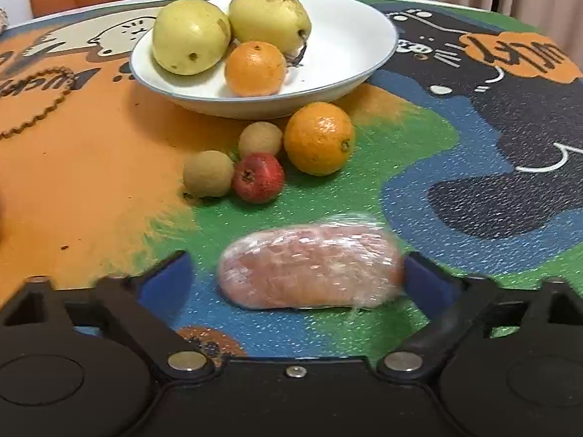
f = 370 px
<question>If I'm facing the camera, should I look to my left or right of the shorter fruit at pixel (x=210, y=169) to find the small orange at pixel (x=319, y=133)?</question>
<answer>left</answer>
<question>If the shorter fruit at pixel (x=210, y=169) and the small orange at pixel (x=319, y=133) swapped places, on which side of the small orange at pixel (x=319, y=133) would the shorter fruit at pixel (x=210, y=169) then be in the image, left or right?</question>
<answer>right</answer>
